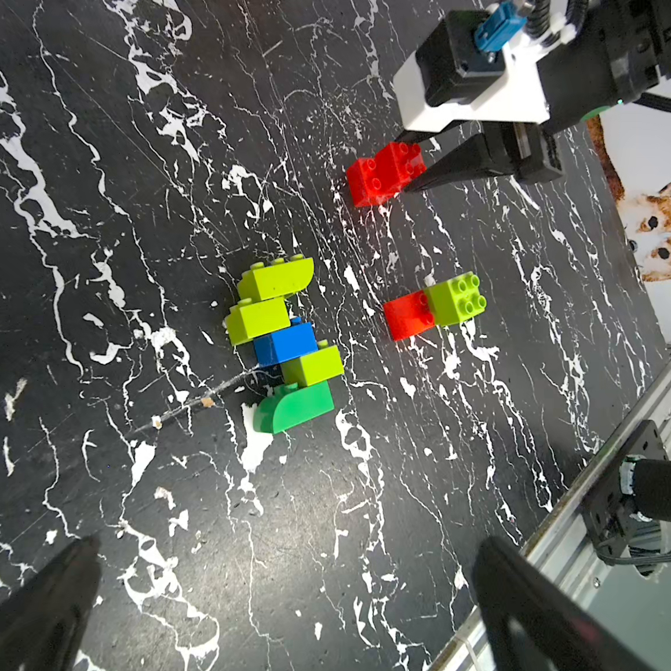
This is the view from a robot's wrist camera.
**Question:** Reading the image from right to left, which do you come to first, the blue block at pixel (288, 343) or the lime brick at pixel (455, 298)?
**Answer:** the lime brick

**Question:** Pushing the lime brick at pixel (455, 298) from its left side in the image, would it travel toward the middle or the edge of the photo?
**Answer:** the edge

